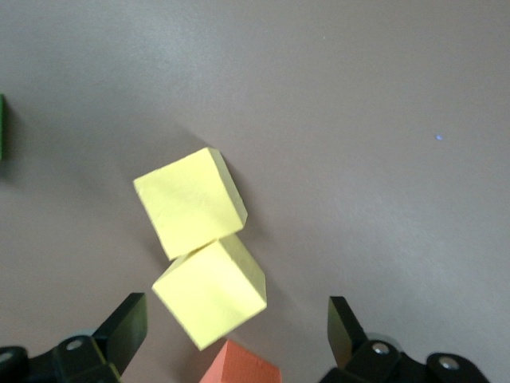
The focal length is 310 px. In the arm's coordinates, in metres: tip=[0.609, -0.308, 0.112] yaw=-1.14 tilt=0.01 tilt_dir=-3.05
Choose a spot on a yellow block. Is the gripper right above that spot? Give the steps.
Yellow block: pixel (211, 289)
Going straight down, the gripper lands at: (243, 275)
Gap right in the image ≈ -0.022 m
Gap up in the image ≈ -0.010 m
Image right, in the arm's axes = (cos(yaw), sin(yaw)) = (cos(-1.14), sin(-1.14)) = (0.418, -0.909)
Image up, in the arm's axes = (-sin(yaw), cos(yaw)) = (0.909, 0.418)
Move = gap right * image right + gap up * image up = -0.022 * (0.418, -0.909) + (-0.010) * (0.909, 0.418) = (-0.018, 0.016) m
New position = tip + move = (0.609, -0.308) + (-0.018, 0.016) = (0.591, -0.292) m
Distance to move = sqrt((-0.018)^2 + 0.016^2) = 0.024 m
Lined up (within 0.02 m)? 0.024 >= 0.02, so no
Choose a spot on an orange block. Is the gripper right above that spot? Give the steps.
Orange block: pixel (234, 365)
Going straight down, the gripper lands at: (243, 275)
Gap right in the image ≈ -0.011 m
Gap up in the image ≈ -0.094 m
Image right, in the arm's axes = (cos(yaw), sin(yaw)) = (cos(-1.14), sin(-1.14)) = (0.418, -0.909)
Image up, in the arm's axes = (-sin(yaw), cos(yaw)) = (0.909, 0.418)
Move = gap right * image right + gap up * image up = -0.011 * (0.418, -0.909) + (-0.094) * (0.909, 0.418) = (-0.090, -0.029) m
New position = tip + move = (0.609, -0.308) + (-0.090, -0.029) = (0.519, -0.337) m
Distance to move = sqrt((-0.090)^2 + (-0.029)^2) = 0.095 m
Lined up (within 0.02 m)? 0.095 >= 0.02, so no
